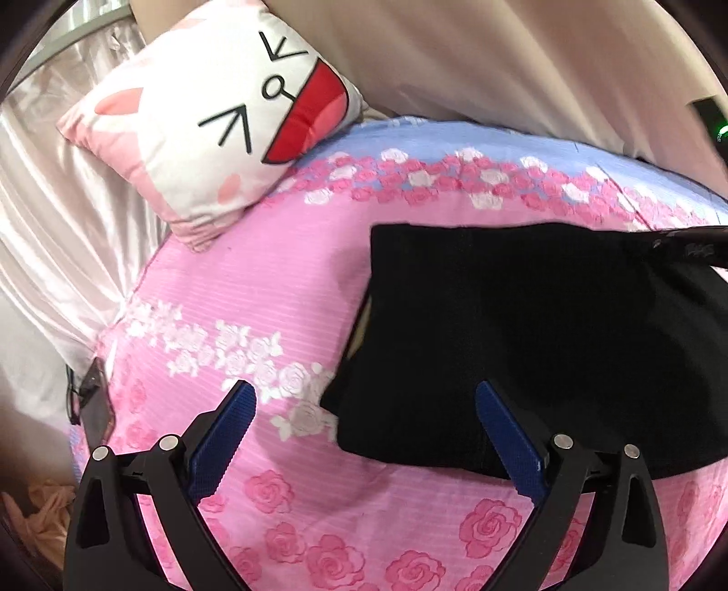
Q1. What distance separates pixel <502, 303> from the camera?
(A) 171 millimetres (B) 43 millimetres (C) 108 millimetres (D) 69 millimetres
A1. A

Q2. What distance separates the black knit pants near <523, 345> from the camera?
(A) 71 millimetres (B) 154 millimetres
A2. B

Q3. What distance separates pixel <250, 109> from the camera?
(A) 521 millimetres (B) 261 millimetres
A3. B

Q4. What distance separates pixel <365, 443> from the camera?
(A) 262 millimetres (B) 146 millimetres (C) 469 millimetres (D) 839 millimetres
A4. B

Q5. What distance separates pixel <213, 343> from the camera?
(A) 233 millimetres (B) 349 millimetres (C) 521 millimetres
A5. A

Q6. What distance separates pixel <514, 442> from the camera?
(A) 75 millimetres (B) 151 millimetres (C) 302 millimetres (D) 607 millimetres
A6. A

